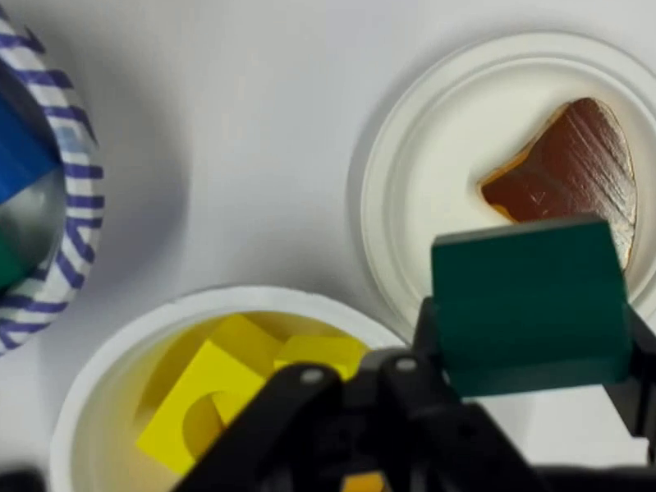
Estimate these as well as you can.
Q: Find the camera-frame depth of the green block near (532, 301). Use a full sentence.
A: The distance from the camera to the green block near (532, 301) is 13.1 centimeters.
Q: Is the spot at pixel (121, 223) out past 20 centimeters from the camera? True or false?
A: True.
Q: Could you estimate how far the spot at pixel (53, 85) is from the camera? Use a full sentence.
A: Seen from the camera, the spot at pixel (53, 85) lies at a depth of 23.2 centimeters.
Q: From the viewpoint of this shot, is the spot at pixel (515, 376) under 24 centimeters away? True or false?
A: True.
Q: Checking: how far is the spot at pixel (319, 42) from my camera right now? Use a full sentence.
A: Relative to the camera, the spot at pixel (319, 42) sits at a depth of 26.2 centimeters.
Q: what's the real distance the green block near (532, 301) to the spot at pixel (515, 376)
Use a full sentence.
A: The real-world distance between the green block near (532, 301) and the spot at pixel (515, 376) is approximately 1.8 centimeters.
